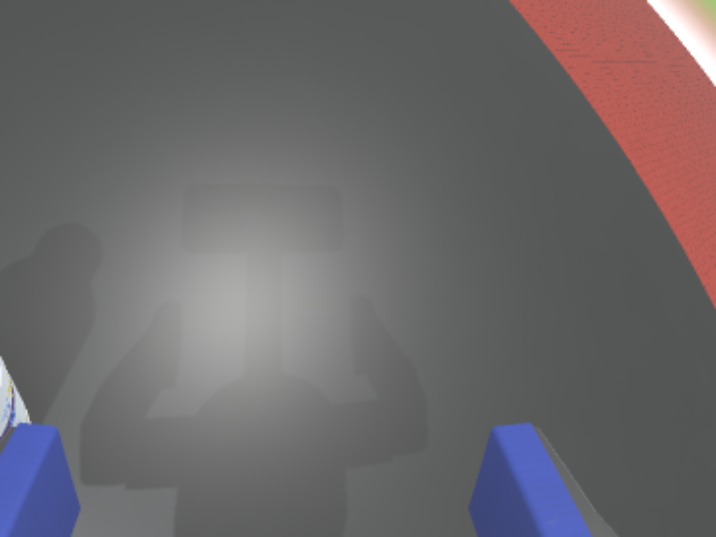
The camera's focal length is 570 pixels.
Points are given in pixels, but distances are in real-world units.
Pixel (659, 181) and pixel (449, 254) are 2.541 meters apart.
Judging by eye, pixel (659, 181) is 2.464 meters from the camera.
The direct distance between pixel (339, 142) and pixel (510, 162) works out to 0.153 meters.
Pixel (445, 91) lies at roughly 0.453 meters from the camera.
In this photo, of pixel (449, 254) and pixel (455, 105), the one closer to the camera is pixel (449, 254).
